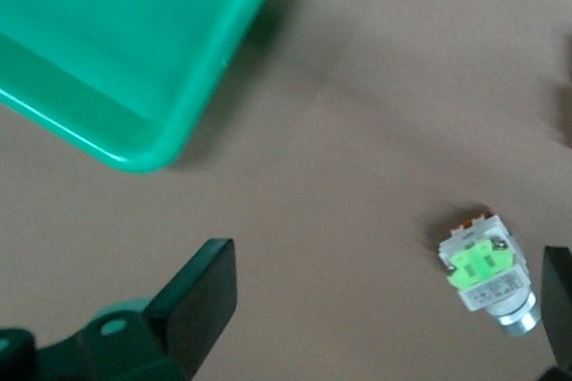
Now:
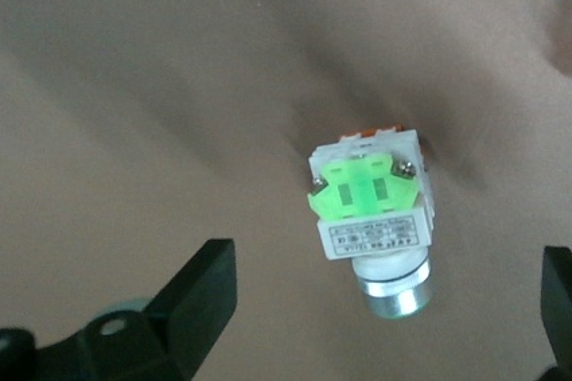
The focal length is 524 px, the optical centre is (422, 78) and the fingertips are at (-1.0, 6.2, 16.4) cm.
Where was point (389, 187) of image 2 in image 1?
[494, 258]
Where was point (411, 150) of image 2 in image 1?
[499, 229]
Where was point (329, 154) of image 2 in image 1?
[450, 247]
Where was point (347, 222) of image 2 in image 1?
[476, 286]
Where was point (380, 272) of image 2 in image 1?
[505, 309]
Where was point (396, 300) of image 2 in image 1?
[521, 323]
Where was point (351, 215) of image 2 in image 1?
[477, 282]
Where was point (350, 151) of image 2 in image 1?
[462, 241]
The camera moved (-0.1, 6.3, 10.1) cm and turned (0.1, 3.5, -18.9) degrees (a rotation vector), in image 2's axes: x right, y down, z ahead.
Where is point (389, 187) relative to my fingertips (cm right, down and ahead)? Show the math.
In image 1: (494, 258)
Lens distortion: small
Without the rotation = (494, 258) rotated by (-0.1, -3.5, 18.9) degrees = (400, 267)
Disparity in y = 267 - 187 = 80 px
Pixels from centre = 267 - 78 = 189 px
Depth = (focal length * move down - pixels from centre * move ahead) / disparity = (524 * 6.3 - 189 * 10.1) / 80 = (3301.2 - 1908.9) / 80 = 1392.3 / 80 = 17.4 cm
Right of the camera = (x - centre x) * depth / focal length = (389 - 422) * 17.4 / 524 = -1.1 cm
Down from the camera = (y - centre y) * depth / focal length = (187 - 78) * 17.4 / 524 = 3.6 cm
From the fingertips = (right, down, depth) - fingertips = (-1.1, 3.6, 17.4) - (-1.0, 6.2, 16.4) = (-0.1, -2.6, 1.0) cm
Would closing now pinch that exact spot? no
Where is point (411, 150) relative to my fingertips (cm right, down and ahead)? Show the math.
In image 1: (499, 229)
Lens distortion: small
Without the rotation = (499, 229) rotated by (-0.1, -3.5, 18.9) degrees = (414, 241)
Disparity in y = 241 - 150 = 91 px
Pixels from centre = 241 - 78 = 163 px
Depth = (focal length * move down - pixels from centre * move ahead) / disparity = (524 * 6.3 - 163 * 10.1) / 91 = (3301.2 - 1646.3) / 91 = 1654.9 / 91 = 18.2 cm
Right of the camera = (x - centre x) * depth / focal length = (411 - 422) * 18.2 / 524 = -0.4 cm
Down from the camera = (y - centre y) * depth / focal length = (150 - 78) * 18.2 / 524 = 2.5 cm
From the fingertips = (right, down, depth) - fingertips = (-0.4, 2.5, 18.2) - (-1.0, 6.2, 16.4) = (0.6, -3.7, 1.8) cm
Would closing now pinch that exact spot? no
